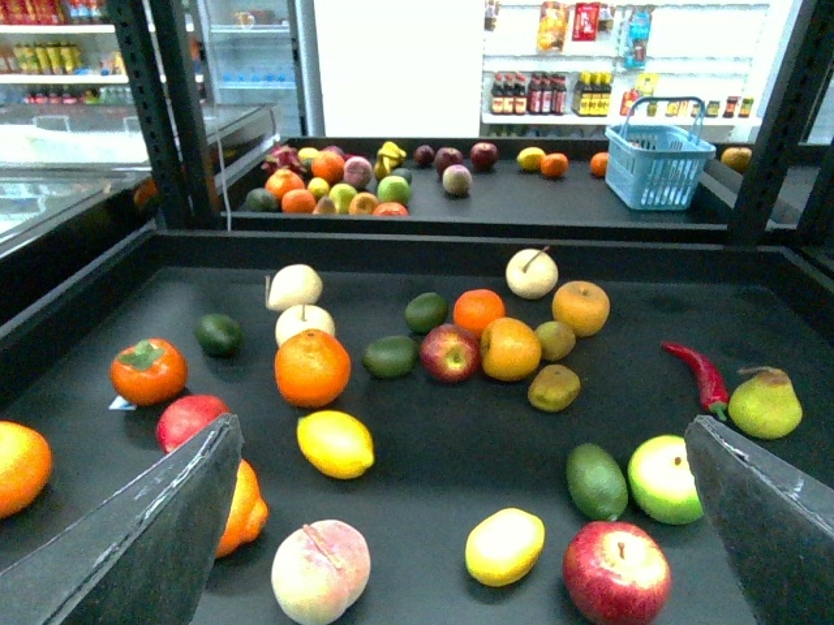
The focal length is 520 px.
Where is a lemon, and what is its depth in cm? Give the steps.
Pixel: (336, 443)
Edge pixels: (299, 444), (372, 444)
Apparent span = 372 - 299 = 73 px
True span ≈ 8.5 cm
Distance from the camera = focal length · true span / apparent span = 520 · 8.5 / 73 = 60.5 cm
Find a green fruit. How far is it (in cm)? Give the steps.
Pixel: (597, 487)
Edge pixels: (568, 489), (623, 476)
Apparent span = √((623 - 568)² + (489 - 476)²) = 57 px
True span ≈ 5.8 cm
Distance from the camera = focal length · true span / apparent span = 520 · 5.8 / 57 = 52.9 cm
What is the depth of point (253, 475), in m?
0.522
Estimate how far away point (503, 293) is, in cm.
94.6
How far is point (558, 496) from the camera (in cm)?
57.8
